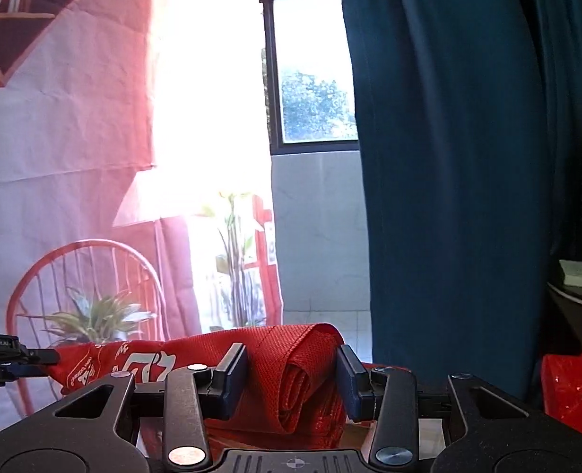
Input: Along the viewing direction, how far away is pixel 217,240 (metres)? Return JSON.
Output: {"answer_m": 0.983}
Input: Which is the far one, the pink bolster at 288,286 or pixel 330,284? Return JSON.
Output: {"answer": null}
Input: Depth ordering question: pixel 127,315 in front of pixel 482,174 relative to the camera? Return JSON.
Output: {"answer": false}
